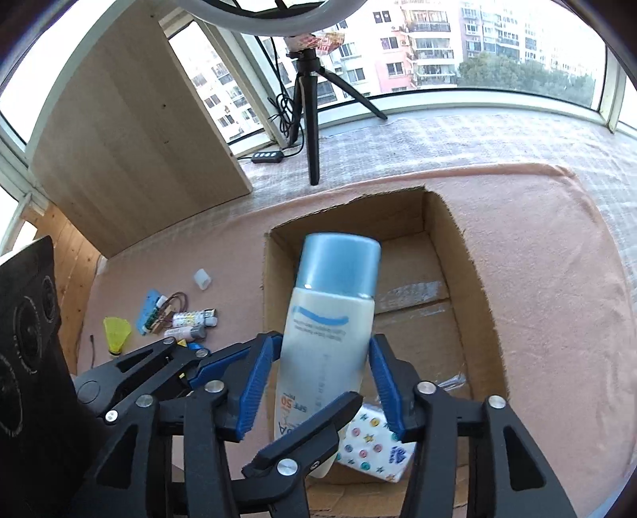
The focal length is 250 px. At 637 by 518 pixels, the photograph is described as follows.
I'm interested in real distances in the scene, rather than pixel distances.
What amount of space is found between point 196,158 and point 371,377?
1.266 ft

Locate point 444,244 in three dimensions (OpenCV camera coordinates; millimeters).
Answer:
(116, -30, 207)

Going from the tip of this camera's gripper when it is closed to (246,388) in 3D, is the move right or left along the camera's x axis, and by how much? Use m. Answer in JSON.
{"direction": "left", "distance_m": 0.027}

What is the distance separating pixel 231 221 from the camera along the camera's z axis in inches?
14.24

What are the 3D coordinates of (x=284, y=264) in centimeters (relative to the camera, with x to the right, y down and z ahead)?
(-3.6, -1.2, 25.2)

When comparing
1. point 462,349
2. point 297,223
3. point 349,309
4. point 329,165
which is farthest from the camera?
point 329,165

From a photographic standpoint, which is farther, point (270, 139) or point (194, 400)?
point (270, 139)

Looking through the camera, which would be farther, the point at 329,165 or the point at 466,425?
the point at 329,165

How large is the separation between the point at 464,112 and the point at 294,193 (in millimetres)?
355

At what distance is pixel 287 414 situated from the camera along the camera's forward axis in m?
0.12

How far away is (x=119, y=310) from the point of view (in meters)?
0.40

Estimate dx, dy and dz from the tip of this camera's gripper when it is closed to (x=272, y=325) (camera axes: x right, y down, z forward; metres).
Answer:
(-0.041, 0.005, 0.076)

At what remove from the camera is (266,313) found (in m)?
0.20

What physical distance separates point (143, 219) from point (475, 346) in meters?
0.59

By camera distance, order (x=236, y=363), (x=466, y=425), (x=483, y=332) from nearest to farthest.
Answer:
(x=466, y=425), (x=236, y=363), (x=483, y=332)

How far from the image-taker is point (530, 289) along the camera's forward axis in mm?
185

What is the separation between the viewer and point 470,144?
287mm

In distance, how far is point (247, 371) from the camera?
87mm

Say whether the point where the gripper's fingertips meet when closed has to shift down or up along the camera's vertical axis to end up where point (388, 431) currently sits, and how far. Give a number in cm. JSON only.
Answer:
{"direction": "down", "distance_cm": 8.0}

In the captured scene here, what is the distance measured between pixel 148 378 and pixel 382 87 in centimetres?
52.5

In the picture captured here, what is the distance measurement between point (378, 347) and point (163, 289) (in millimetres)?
396

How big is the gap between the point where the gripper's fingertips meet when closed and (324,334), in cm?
1.7

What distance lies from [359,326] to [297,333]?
31 mm

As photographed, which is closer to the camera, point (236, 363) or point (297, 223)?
point (236, 363)

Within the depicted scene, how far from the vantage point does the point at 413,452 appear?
0.462 ft

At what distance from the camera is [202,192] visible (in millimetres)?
378

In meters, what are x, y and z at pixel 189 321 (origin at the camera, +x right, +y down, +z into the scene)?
(-0.176, 0.061, 0.296)
